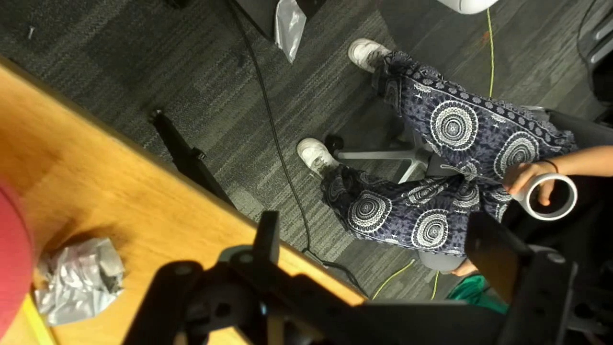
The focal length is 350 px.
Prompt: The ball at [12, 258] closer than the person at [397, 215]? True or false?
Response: True

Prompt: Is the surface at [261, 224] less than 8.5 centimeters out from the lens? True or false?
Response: False

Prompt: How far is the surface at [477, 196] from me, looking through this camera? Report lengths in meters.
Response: 0.914

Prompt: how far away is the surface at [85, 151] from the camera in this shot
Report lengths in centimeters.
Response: 19.5

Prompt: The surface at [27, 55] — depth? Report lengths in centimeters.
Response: 85.8

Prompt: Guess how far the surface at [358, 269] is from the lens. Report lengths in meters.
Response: 1.732

